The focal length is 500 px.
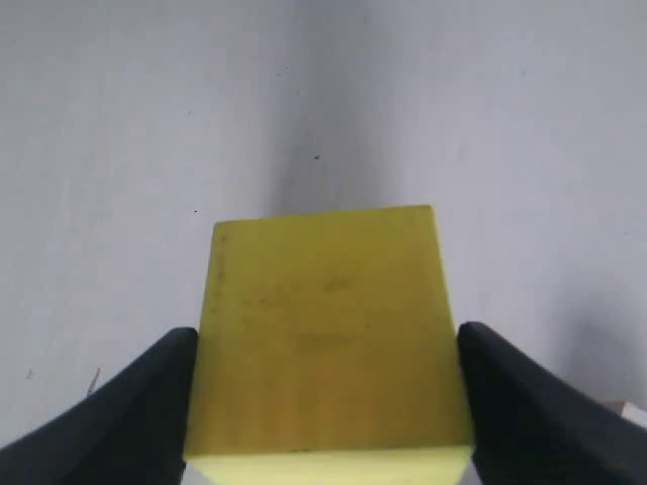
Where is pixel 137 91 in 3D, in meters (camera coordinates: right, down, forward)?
(-0.118, -0.085, 0.324)

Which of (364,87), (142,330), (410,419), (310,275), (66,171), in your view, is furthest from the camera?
(364,87)

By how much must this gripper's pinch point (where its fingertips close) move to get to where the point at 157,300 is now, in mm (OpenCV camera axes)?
(-91, 8, 152)

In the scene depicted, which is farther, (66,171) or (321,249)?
(66,171)

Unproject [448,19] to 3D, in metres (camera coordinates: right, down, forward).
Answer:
(0.090, -0.145, 0.356)

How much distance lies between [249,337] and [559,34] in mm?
347

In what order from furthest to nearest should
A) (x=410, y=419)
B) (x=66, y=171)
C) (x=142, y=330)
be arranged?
(x=66, y=171), (x=142, y=330), (x=410, y=419)

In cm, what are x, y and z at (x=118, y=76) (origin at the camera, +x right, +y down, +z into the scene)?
(-13.2, -9.6, 32.8)

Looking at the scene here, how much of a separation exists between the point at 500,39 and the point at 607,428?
33.2 cm

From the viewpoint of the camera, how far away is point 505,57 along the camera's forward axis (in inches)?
13.60

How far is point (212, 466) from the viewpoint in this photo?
0.09 metres

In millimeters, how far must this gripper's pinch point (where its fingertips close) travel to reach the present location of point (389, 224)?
37

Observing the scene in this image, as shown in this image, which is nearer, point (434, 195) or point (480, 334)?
point (480, 334)

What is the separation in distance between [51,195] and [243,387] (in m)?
0.25

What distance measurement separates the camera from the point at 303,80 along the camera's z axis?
1.088ft

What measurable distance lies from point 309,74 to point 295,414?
0.28 meters

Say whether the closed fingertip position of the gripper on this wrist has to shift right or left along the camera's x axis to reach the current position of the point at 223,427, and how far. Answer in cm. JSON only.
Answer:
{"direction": "left", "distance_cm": 2.0}

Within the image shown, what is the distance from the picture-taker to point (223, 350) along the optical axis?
0.10 m

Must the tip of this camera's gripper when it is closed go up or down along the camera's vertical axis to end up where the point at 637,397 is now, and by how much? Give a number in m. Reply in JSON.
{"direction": "down", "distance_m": 0.058}

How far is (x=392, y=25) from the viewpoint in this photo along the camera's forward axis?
1.156ft

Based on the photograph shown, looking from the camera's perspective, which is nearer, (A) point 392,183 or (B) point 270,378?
(B) point 270,378

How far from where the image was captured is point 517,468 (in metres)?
0.06

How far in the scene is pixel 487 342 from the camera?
3.94 inches

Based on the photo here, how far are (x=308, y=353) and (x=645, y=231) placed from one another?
0.28 metres

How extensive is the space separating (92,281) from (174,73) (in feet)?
0.47

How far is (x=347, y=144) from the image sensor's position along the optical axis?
0.31 meters

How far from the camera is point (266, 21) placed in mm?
350
